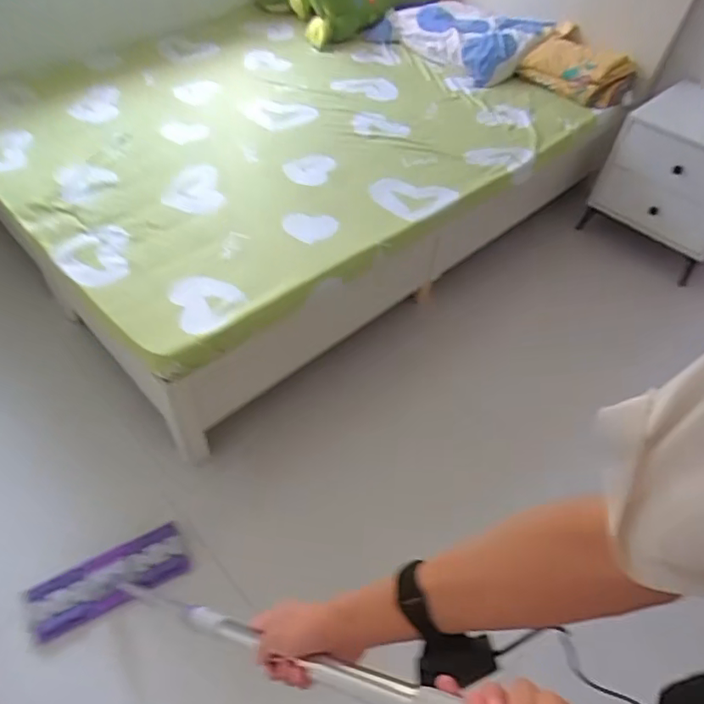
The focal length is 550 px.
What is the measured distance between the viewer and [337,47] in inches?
68.33

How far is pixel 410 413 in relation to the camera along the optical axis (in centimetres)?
176.7

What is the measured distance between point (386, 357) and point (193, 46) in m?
1.074

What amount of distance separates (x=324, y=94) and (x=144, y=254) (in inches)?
31.18

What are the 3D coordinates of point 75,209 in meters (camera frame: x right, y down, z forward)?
(-0.674, -0.345, 1.306)

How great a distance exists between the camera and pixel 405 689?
40.7cm

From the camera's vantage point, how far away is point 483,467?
6.104ft

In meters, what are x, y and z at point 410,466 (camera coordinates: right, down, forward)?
(0.188, 0.374, 1.777)

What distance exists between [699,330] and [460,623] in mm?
1831

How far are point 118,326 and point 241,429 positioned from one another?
47.5 cm

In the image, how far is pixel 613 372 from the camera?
1.959 m

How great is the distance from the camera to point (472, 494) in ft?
6.023

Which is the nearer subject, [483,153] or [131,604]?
[131,604]

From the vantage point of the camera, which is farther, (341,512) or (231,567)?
(341,512)

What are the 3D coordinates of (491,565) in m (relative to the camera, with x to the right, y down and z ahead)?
(0.104, 0.161, 0.414)

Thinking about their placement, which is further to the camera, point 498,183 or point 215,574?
point 498,183

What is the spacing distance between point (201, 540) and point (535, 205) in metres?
1.458

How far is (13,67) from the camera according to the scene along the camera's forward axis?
149.6cm

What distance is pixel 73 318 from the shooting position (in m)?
1.596

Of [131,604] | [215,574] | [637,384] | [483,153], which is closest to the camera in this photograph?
[131,604]

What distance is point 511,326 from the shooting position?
187.8cm

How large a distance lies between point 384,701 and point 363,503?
133.5 centimetres

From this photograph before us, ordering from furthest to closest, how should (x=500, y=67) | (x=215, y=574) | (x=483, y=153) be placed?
1. (x=500, y=67)
2. (x=483, y=153)
3. (x=215, y=574)
